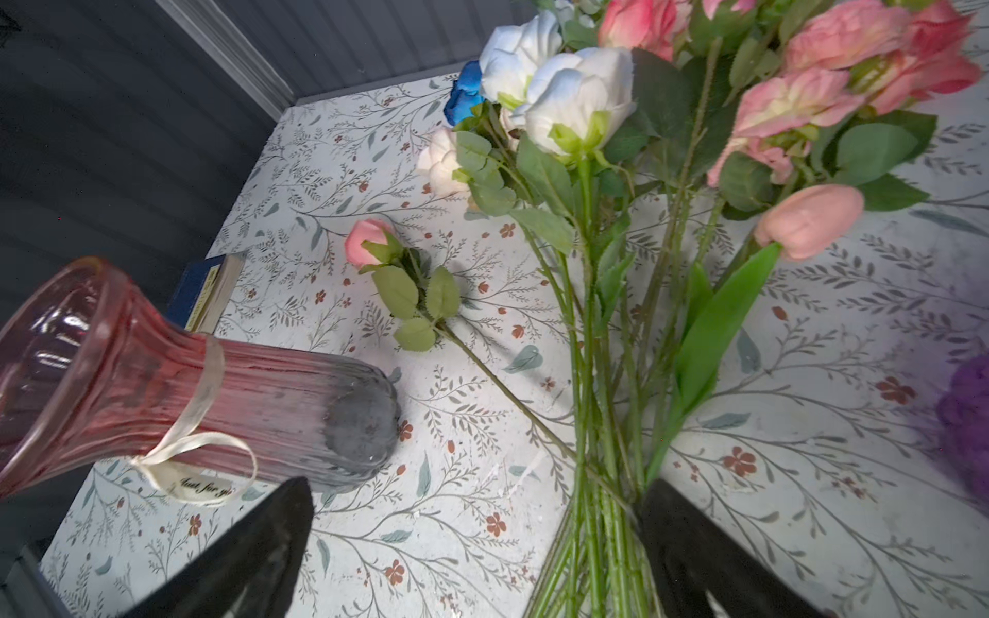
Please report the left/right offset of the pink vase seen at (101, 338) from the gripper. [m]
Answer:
0.147 m left or so.
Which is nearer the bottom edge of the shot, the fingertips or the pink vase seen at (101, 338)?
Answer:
The fingertips are closer to the bottom edge than the pink vase seen at (101, 338).
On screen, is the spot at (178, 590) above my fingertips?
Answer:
No.
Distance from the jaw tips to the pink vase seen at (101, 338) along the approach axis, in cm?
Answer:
Roughly 5.6 cm ahead of the tips.
